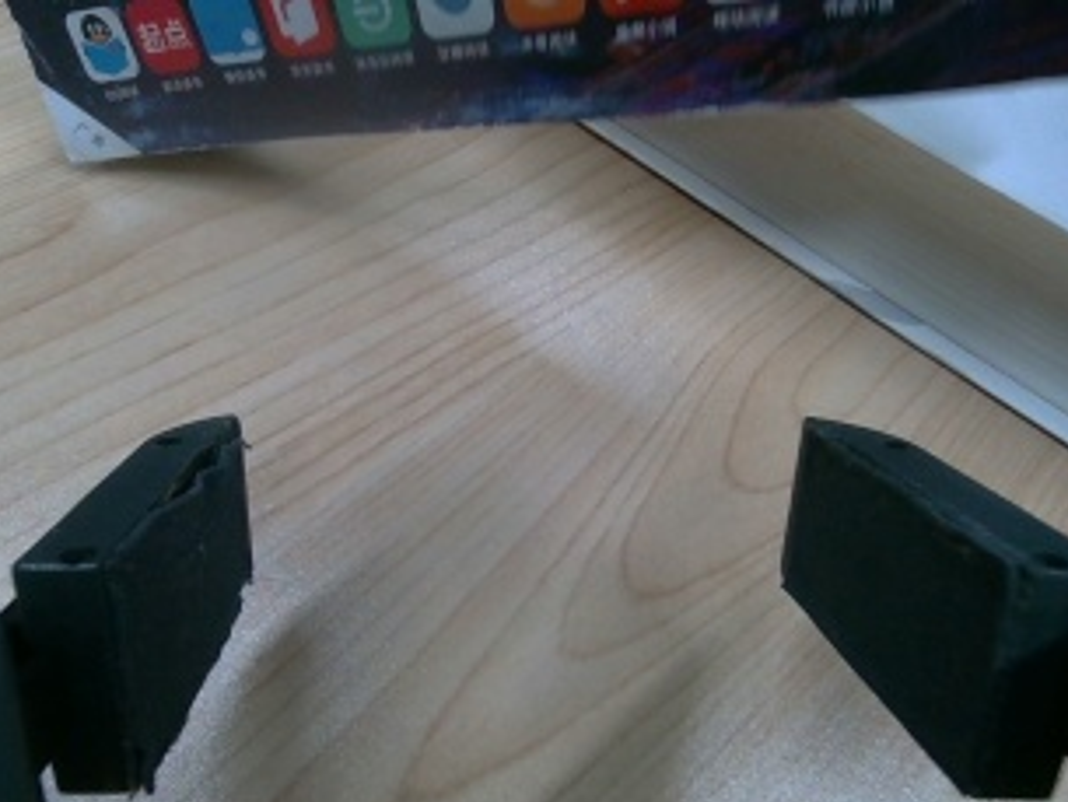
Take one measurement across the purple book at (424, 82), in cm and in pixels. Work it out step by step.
Actual span: about 17.5 cm
Edge pixels: (40, 82), (1013, 82)
Span in the image = 1013 - 40 = 973 px
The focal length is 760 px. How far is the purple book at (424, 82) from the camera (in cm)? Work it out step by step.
Depth = focal length * actual span / span in the image = 760 * 17.5 / 973 = 13.7 cm
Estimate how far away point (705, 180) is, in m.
0.178
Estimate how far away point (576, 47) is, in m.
0.127
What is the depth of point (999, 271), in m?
0.141
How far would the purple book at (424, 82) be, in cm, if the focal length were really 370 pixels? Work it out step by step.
Depth = focal length * actual span / span in the image = 370 * 17.5 / 973 = 6.7 cm
